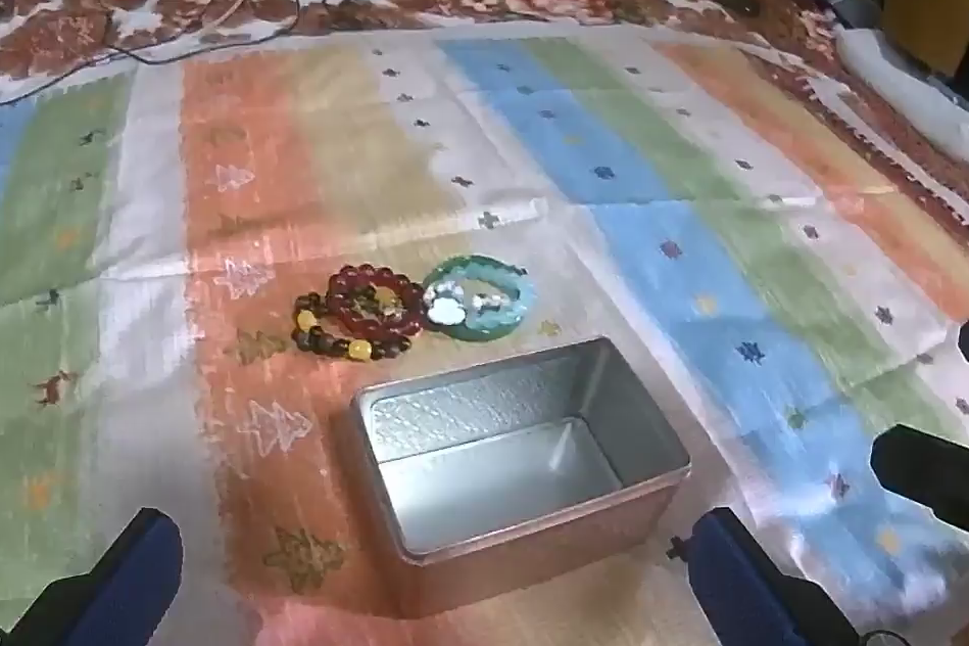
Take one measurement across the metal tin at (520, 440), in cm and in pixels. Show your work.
True size ≈ 10.9 cm
Edge pixels: (500, 360), (555, 575)
Size in pixels = √((555 - 500)² + (575 - 360)²) = 222 px
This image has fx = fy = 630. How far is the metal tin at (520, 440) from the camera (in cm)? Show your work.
Depth = focal length × true size / size in pixels = 630 × 10.9 / 222 = 30.9 cm
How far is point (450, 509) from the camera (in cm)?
31.6
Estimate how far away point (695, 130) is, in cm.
64.1
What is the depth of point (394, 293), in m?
0.42
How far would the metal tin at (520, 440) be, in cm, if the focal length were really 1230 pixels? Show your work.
Depth = focal length × true size / size in pixels = 1230 × 10.9 / 222 = 60.4 cm
